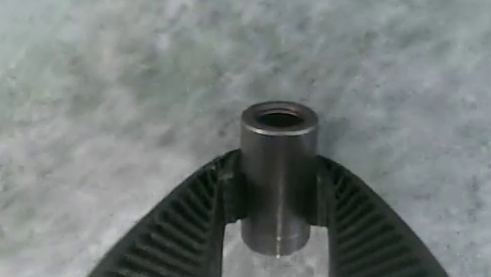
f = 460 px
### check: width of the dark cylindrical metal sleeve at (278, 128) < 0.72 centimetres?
No.

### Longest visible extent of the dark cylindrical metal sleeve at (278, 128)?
around 39 millimetres

